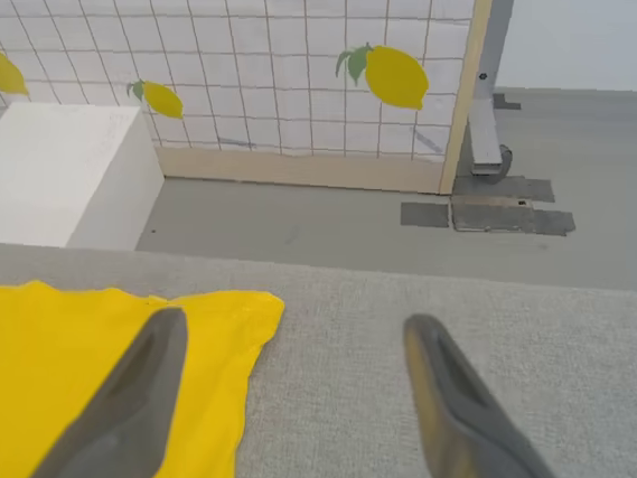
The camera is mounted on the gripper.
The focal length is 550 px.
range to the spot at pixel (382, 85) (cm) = 73.7
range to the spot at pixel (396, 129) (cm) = 78.6
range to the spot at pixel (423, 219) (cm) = 83.0
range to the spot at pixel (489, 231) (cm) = 81.2
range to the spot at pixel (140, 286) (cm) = 32.9
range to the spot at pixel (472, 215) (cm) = 83.2
